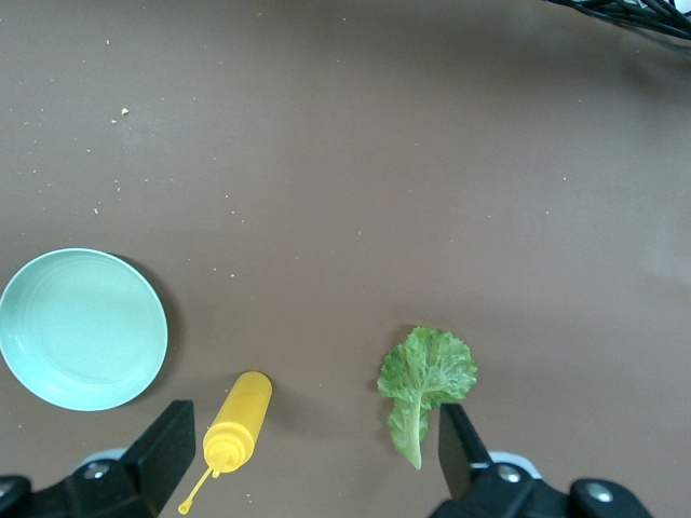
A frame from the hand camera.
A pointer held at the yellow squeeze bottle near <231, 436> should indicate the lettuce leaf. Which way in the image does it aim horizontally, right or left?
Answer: Right.
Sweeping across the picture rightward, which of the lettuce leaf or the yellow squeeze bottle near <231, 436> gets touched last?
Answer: The lettuce leaf.
